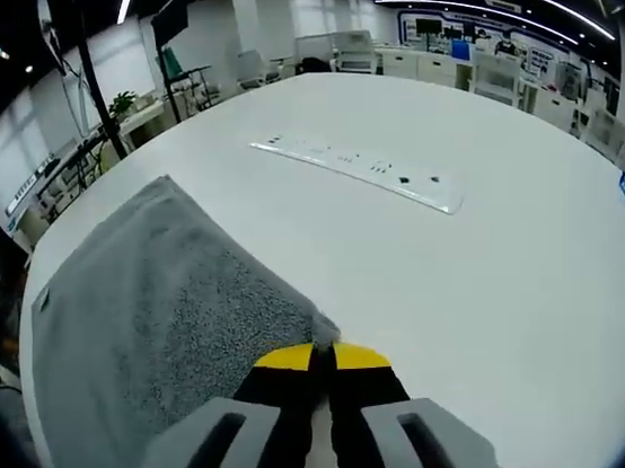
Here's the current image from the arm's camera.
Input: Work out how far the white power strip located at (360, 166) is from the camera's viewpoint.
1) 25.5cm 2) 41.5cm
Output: 1
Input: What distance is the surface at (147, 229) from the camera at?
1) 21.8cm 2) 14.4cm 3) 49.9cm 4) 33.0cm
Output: 1
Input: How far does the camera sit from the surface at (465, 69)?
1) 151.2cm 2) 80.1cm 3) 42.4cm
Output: 1
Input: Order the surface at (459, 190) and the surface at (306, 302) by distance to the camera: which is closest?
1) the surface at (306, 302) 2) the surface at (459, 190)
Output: 1
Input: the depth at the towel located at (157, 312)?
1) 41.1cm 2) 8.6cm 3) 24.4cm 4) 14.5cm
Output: 4
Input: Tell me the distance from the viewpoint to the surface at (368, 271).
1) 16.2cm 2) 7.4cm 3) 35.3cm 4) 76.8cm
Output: 1
